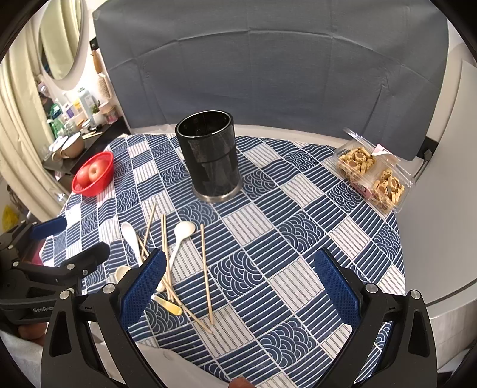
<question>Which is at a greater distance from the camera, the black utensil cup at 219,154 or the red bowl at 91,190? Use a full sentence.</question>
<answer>Of the black utensil cup at 219,154 and the red bowl at 91,190, the more remote from the camera is the red bowl.</answer>
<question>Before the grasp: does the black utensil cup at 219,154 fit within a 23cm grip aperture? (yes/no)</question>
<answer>yes</answer>
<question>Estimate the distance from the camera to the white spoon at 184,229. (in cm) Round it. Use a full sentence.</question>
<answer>In camera coordinates, the white spoon at 184,229 has a depth of 35cm.</answer>
